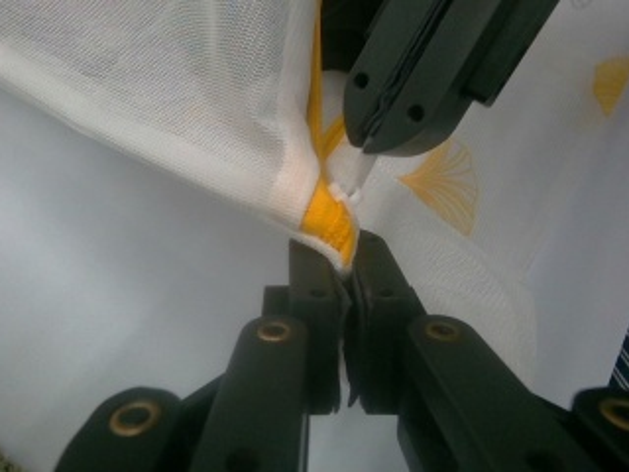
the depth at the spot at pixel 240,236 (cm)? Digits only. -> 16.6
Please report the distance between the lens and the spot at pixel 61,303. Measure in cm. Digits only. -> 15.1
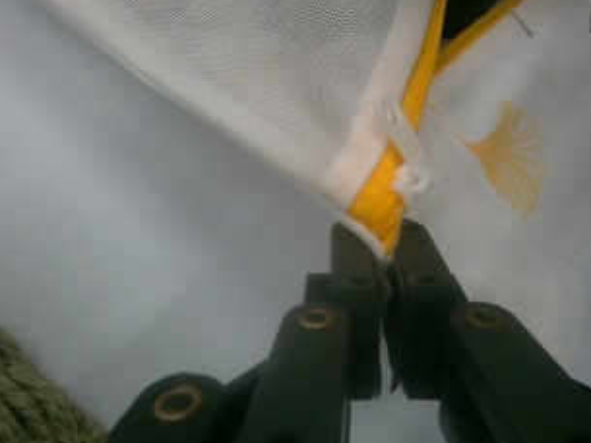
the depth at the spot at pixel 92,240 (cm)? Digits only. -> 15.9
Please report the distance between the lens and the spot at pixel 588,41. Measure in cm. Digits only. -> 19.1
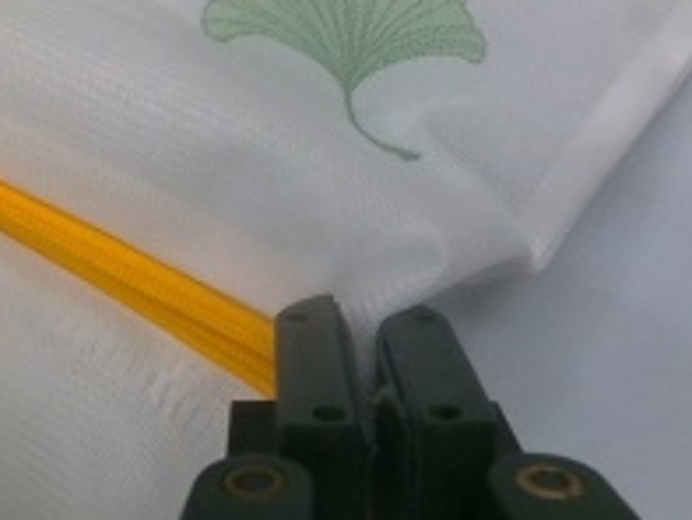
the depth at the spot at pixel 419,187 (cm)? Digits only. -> 15.1
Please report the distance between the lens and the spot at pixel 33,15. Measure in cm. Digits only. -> 17.1
